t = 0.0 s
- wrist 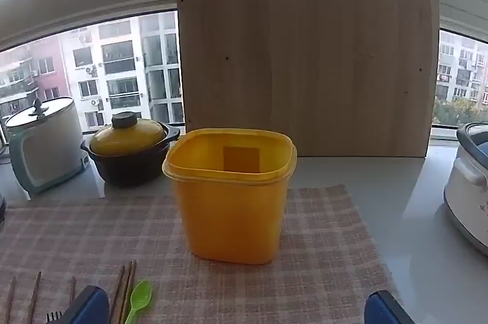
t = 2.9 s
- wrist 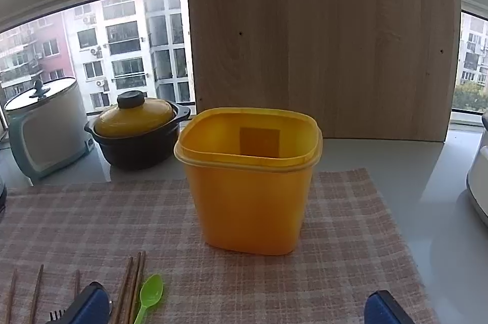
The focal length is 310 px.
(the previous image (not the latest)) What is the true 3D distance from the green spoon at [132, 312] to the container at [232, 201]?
It's about 17.0 cm.
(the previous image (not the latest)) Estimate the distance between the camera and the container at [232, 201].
About 32.5 cm from the camera.
